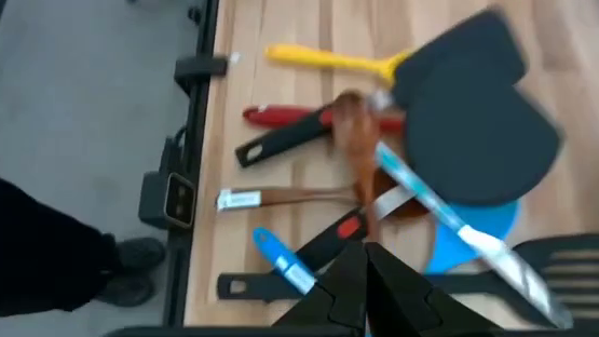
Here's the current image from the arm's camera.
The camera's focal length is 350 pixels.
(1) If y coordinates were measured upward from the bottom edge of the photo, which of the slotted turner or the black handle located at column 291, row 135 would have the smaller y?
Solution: the slotted turner
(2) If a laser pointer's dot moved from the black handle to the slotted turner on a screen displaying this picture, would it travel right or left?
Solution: right
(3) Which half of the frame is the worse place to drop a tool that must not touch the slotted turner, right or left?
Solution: right
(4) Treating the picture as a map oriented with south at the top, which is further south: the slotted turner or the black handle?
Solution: the black handle
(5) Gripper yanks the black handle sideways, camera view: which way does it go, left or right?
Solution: right
